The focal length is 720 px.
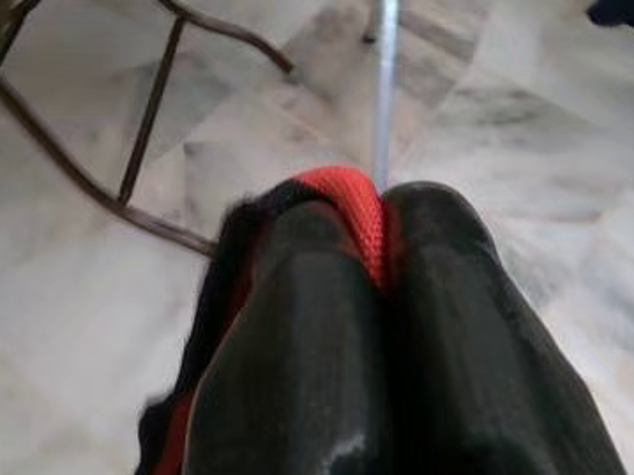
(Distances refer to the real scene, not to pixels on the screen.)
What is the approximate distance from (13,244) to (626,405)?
831 millimetres

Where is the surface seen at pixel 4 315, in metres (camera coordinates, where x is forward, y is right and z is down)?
(0.904, -0.404, 0.100)

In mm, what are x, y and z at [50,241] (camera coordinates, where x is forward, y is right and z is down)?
(983, -372, 5)

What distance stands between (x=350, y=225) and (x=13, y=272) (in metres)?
0.957

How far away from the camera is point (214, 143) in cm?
114.4

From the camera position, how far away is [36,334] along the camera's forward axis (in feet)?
2.916

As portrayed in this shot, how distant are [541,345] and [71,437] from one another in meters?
0.834

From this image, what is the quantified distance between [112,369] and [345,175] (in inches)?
32.78

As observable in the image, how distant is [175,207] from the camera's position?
3.440ft

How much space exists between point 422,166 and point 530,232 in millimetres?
195

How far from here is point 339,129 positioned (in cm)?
118.5

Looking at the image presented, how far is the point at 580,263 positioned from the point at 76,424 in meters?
0.711

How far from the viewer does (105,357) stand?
2.876 ft

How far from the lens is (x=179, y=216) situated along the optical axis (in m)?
1.035

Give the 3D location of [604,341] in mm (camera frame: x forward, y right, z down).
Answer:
(962, 376, 137)

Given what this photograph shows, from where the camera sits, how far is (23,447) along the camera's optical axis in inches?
31.53

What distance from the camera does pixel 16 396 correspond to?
838mm

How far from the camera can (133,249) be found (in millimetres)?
983
